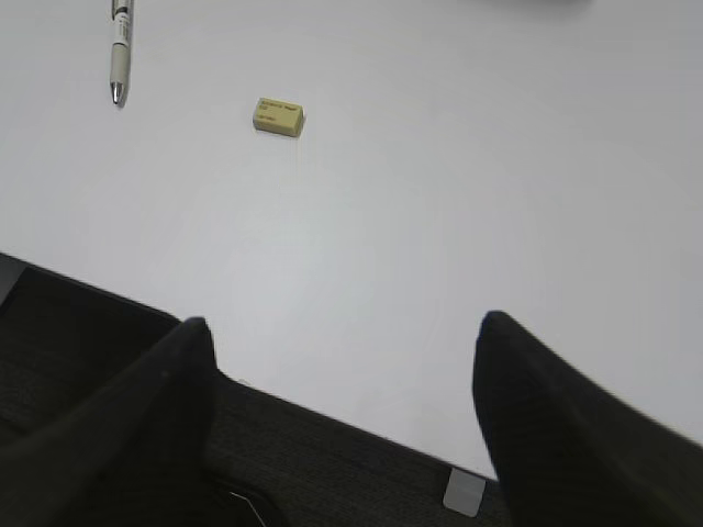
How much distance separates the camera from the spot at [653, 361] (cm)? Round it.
approx. 32 cm

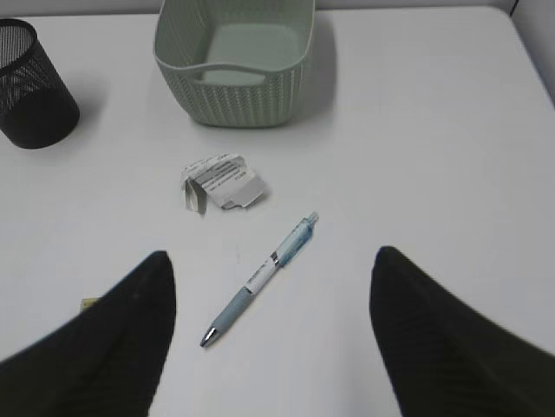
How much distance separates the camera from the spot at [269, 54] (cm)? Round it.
approx. 51 cm

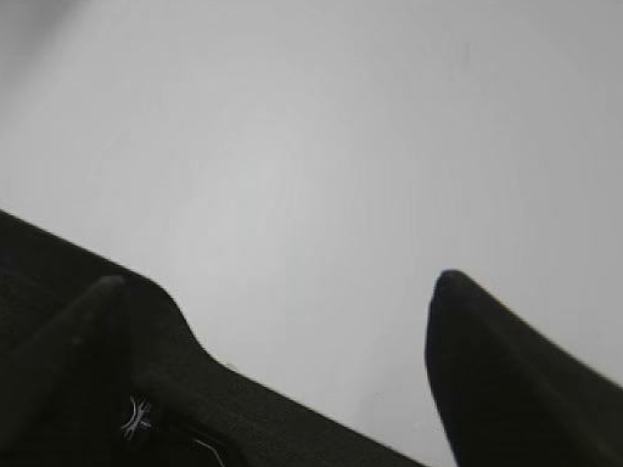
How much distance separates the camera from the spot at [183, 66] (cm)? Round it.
approx. 37 cm

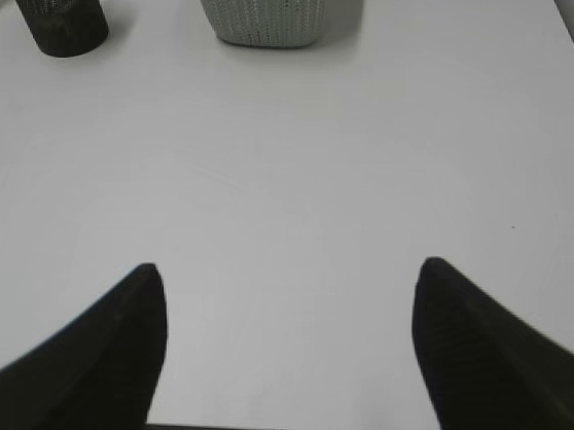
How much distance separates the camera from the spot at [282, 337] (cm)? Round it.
approx. 34 cm

